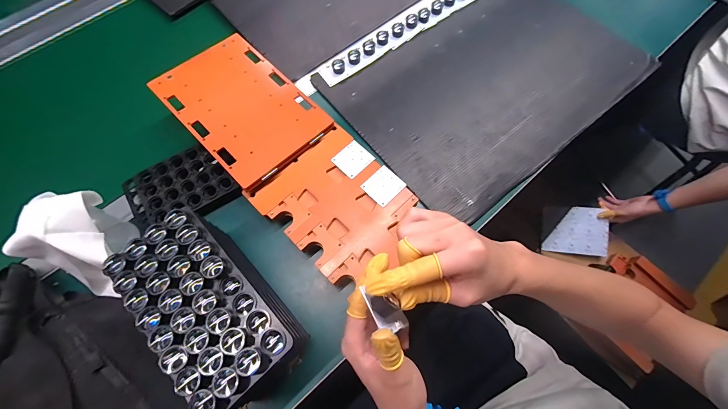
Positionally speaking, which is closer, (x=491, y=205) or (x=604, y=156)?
(x=491, y=205)

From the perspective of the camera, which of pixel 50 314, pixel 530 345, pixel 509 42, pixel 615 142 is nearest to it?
pixel 50 314

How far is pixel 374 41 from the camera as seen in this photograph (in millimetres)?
549

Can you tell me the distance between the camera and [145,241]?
0.32 m

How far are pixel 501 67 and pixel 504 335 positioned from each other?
17.97 inches

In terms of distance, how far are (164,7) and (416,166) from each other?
57.3 cm

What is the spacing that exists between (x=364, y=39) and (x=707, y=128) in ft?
2.69

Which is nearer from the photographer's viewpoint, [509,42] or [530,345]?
[530,345]

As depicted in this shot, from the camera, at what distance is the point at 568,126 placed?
487 mm

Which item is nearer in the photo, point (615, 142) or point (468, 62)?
point (468, 62)

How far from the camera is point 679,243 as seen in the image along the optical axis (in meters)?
1.02

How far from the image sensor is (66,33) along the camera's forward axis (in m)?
0.59

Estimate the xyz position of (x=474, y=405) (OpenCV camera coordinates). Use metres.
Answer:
(0.173, 0.317, 0.491)

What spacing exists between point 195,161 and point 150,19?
38.1 centimetres

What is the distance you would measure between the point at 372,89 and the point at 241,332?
41.0 centimetres

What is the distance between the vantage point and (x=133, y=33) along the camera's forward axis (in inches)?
24.14

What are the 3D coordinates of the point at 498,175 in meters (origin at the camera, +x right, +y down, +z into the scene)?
(0.198, -0.043, 0.459)

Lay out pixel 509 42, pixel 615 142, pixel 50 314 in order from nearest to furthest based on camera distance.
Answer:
pixel 50 314 → pixel 509 42 → pixel 615 142

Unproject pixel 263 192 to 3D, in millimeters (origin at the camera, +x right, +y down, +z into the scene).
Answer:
(-138, -16, 430)

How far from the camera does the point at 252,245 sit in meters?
0.44

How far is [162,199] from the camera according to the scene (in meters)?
0.44

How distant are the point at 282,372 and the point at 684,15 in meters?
0.95

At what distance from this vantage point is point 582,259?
0.93 meters
